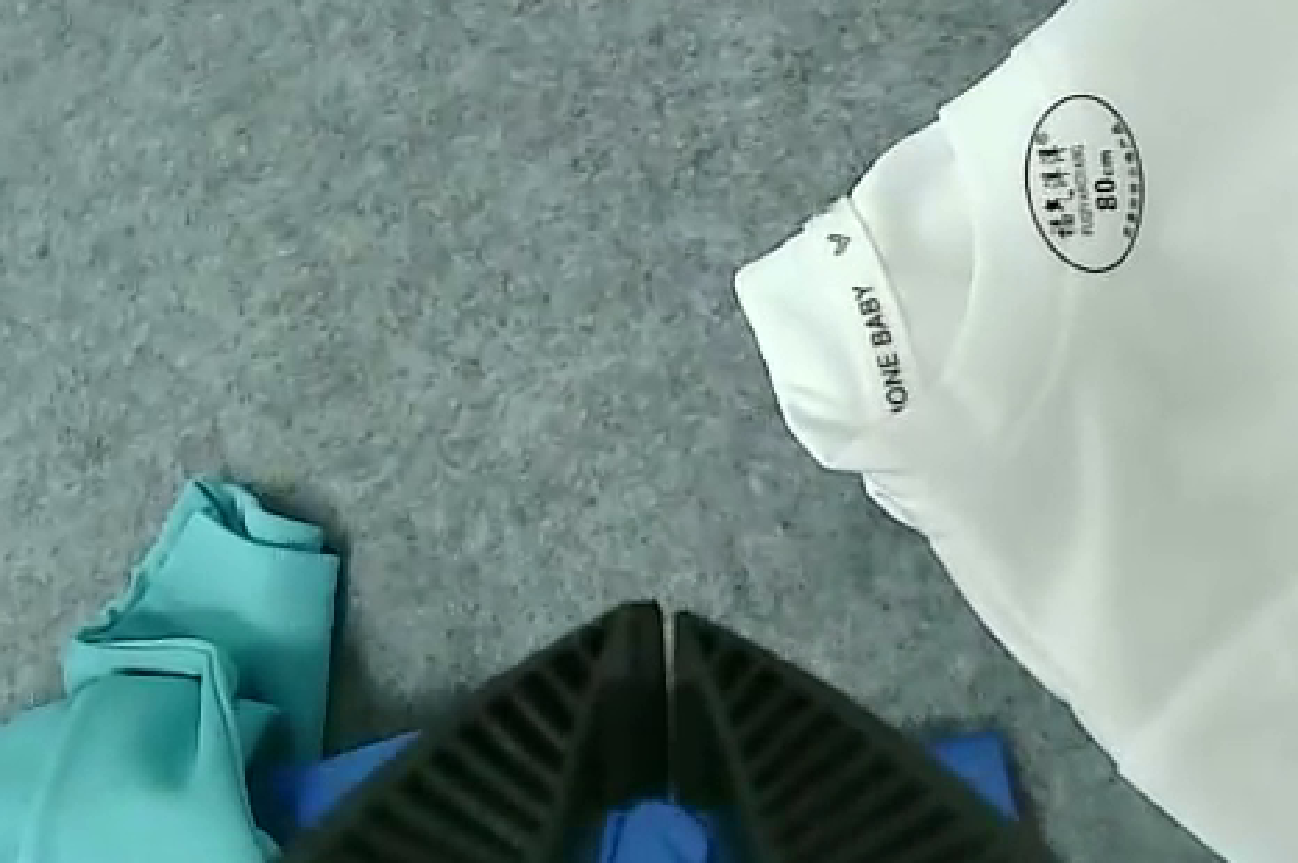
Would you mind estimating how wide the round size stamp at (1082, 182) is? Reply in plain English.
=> The span of the round size stamp at (1082, 182) from edge to edge is 20 millimeters.
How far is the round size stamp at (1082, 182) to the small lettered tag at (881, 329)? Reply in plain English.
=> As the crow flies, the round size stamp at (1082, 182) to the small lettered tag at (881, 329) is 45 millimeters.
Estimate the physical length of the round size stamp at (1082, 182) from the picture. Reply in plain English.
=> The physical length of the round size stamp at (1082, 182) comes to roughly 33 millimeters.
